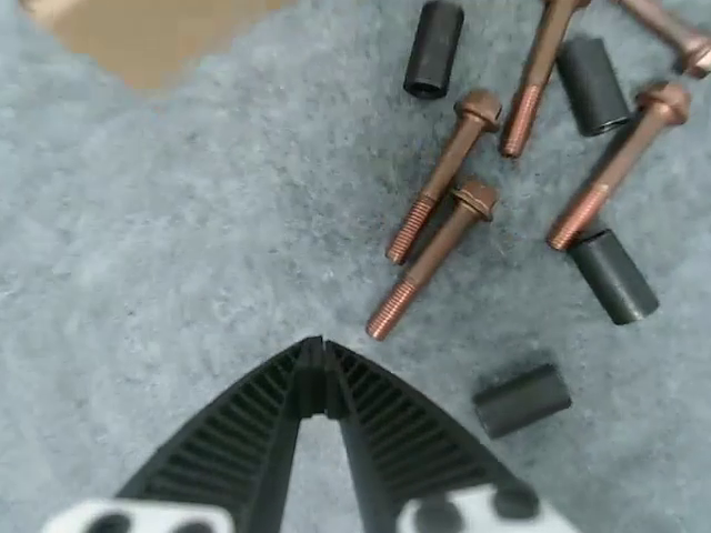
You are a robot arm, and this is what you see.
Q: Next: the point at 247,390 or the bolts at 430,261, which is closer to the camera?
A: Of the bolts at 430,261 and the point at 247,390, the one nearer the lens is the point at 247,390.
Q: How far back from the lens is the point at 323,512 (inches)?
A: In camera coordinates, the point at 323,512 has a depth of 8.3 in.
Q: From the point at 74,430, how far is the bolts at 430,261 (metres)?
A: From the point at 74,430 to the bolts at 430,261 it is 0.173 m.
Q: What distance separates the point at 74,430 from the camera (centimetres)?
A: Relative to the camera, the point at 74,430 sits at a depth of 22.3 cm.
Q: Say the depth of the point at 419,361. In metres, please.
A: From where the picture was taken, the point at 419,361 is about 0.209 m away.
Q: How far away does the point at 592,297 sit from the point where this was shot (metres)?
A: From the viewpoint of this photo, the point at 592,297 is 0.203 m away.
